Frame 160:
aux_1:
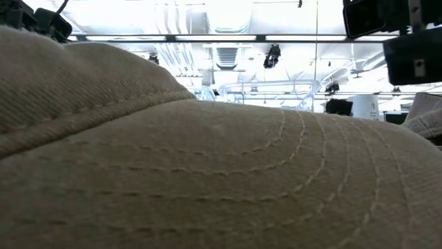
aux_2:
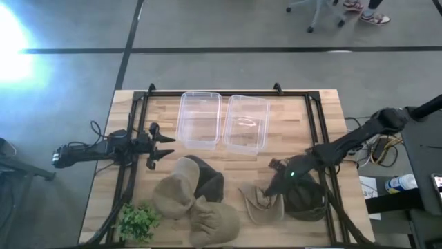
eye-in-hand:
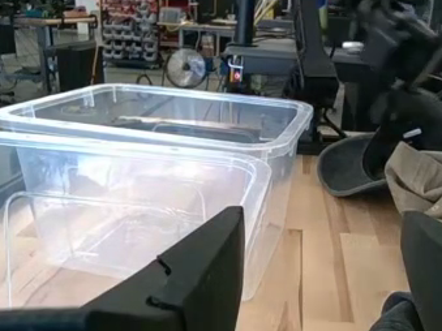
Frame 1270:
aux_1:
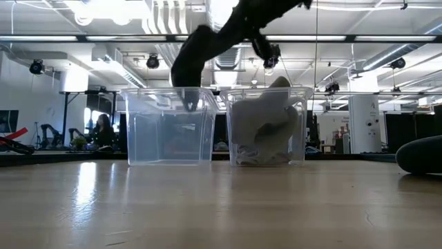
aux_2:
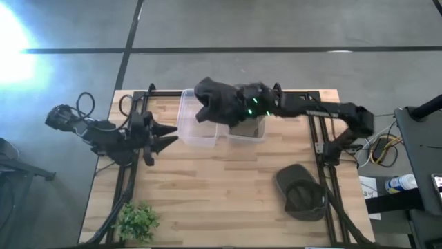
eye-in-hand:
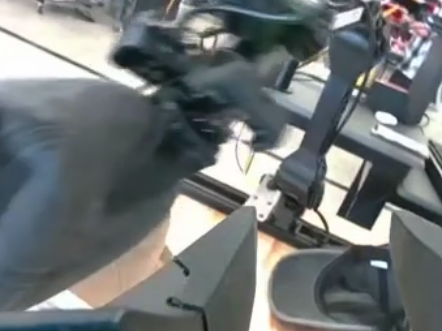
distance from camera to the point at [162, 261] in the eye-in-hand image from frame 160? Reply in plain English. Seen from the camera, the point at [162, 261] in the eye-in-hand image from frame 160 lies at a depth of 7.6cm.
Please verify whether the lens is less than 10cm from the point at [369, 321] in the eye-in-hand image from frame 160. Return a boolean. False
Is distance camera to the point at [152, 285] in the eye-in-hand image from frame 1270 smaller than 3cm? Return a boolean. False
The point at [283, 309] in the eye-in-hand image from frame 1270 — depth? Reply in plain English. The estimated depth of the point at [283, 309] in the eye-in-hand image from frame 1270 from the camera is 62.8cm.
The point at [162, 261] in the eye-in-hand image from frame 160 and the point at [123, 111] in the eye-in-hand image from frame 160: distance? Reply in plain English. The 3D distance between the point at [162, 261] in the eye-in-hand image from frame 160 and the point at [123, 111] in the eye-in-hand image from frame 160 comes to 43.9cm.
